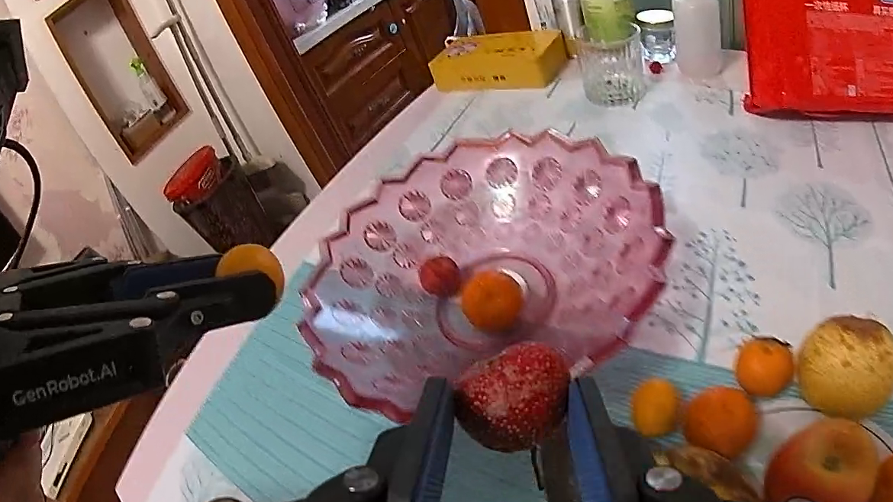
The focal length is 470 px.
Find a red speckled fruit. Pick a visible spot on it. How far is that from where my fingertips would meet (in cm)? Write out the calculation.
Where the fingertips would meet: pixel (513, 397), depth ≈ 12.9 cm
Red speckled fruit: pixel (509, 396), depth ≈ 11.4 cm
Ahead = object depth − fingertip depth = 11.4 − 12.9 = -1.5 cm
Right of the fingertips ≈ -0.1 cm
Down from the fingertips ≈ -0.5 cm
Total distance = √(ahead² + right² + down²) = √((-1.5)² + (-0.1)² + (-0.5)²) = 1.6 cm
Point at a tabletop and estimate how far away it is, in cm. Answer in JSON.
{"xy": [851, 201], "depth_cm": 34.8}
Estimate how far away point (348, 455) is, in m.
0.315
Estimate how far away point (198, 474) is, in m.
0.327
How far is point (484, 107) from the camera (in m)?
0.604
